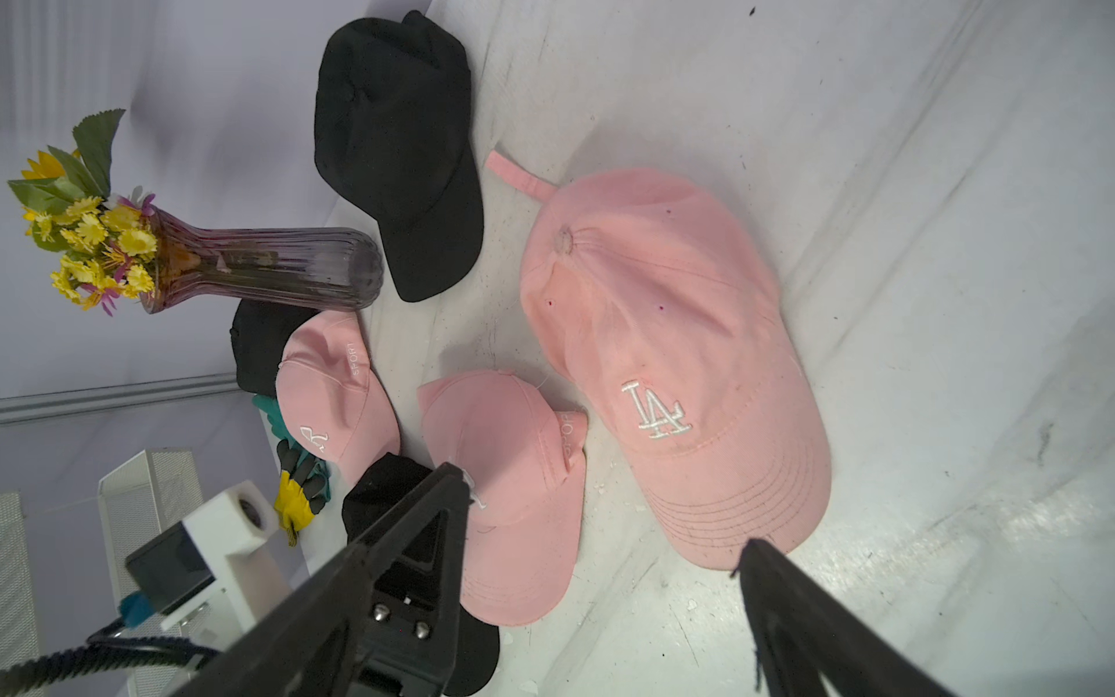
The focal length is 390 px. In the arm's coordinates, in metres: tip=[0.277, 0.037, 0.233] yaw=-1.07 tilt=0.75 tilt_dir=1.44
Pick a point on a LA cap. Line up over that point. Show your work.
LA cap: at (663, 338)
Going straight down, the gripper lands at: (726, 421)
Offset right in the picture ≈ -0.028 m
Offset up in the picture ≈ 0.046 m
Picture right, in the arm's axes = (cos(yaw), sin(yaw)) = (cos(-1.07), sin(-1.07)) = (0.480, -0.877)
Picture up, in the arm's axes = (-sin(yaw), cos(yaw)) = (0.877, 0.480)
Move = offset right × picture right + offset up × picture up = -0.028 × (0.480, -0.877) + 0.046 × (0.877, 0.480) = (0.027, 0.047) m
Target = tip + move = (0.277, 0.037) + (0.027, 0.047) = (0.304, 0.084) m
Length of the move = √(0.027² + 0.047²) = 0.054 m
Lined up before moving (within 0.02 m)? 0.054 ≥ 0.02, so no
